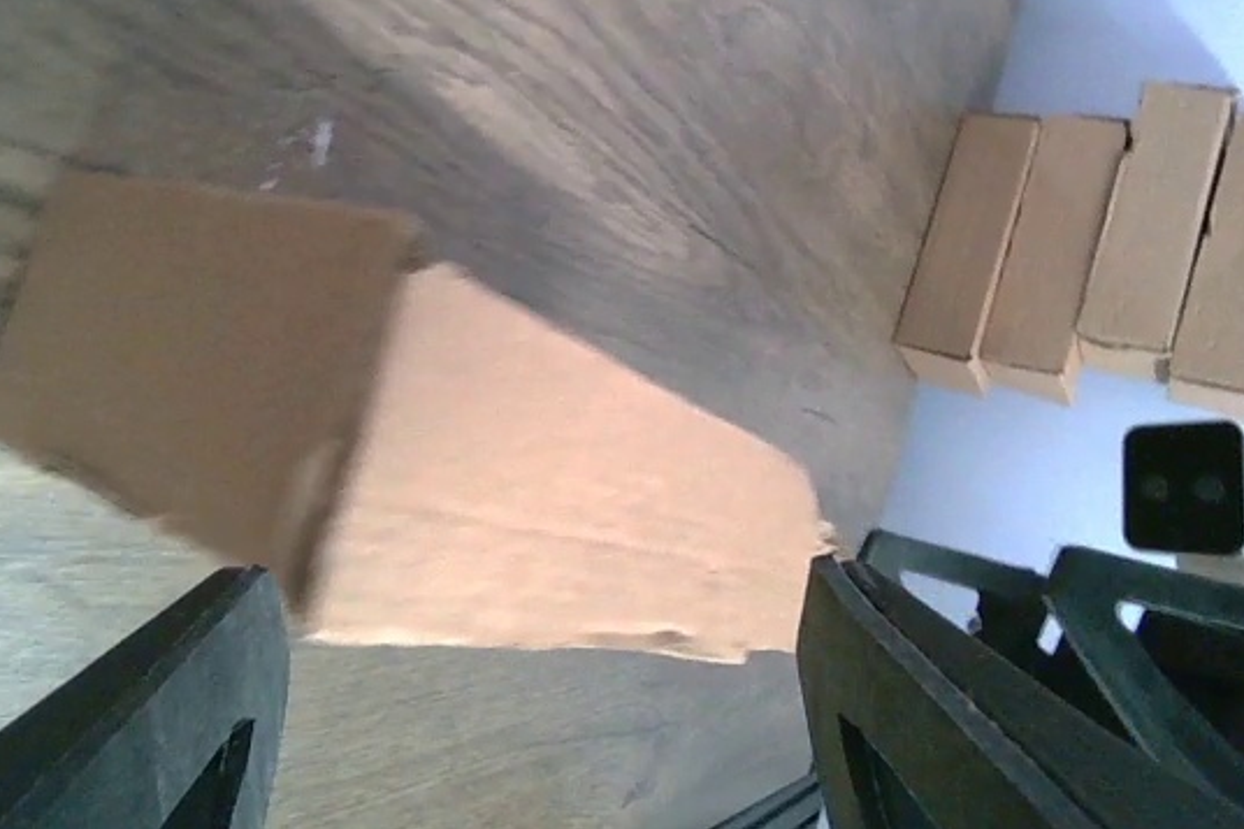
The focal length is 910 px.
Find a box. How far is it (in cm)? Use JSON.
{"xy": [247, 368], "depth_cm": 12.8}
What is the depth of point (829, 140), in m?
0.472
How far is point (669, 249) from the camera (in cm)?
36.2
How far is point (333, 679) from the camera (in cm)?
25.6
